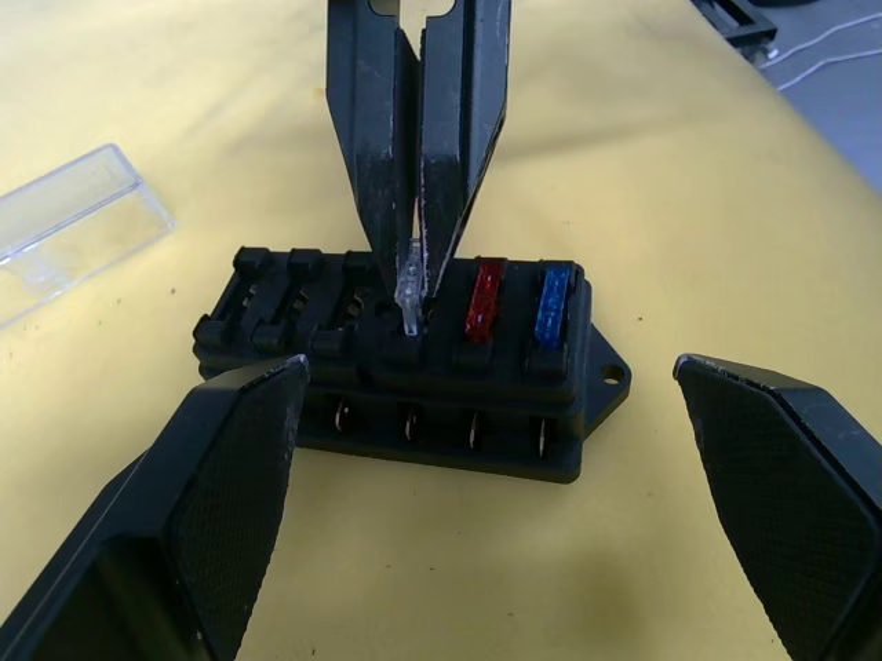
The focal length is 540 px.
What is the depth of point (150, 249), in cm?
19.5
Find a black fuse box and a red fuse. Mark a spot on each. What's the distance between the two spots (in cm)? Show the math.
Black fuse box: pixel (503, 405), depth ≈ 12.0 cm
Red fuse: pixel (485, 296), depth ≈ 12.5 cm
Offset in the image plane ≈ 2.5 cm
Depth offset = 12.5 − 12.0 = 0.5 cm
Distance = √(offset in the image plane² + depth offset²) = √(2.5² + 0.5²) = 2.5 cm
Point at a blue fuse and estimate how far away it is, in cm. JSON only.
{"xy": [549, 320], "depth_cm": 11.9}
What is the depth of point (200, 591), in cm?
6.2
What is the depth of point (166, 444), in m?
0.066
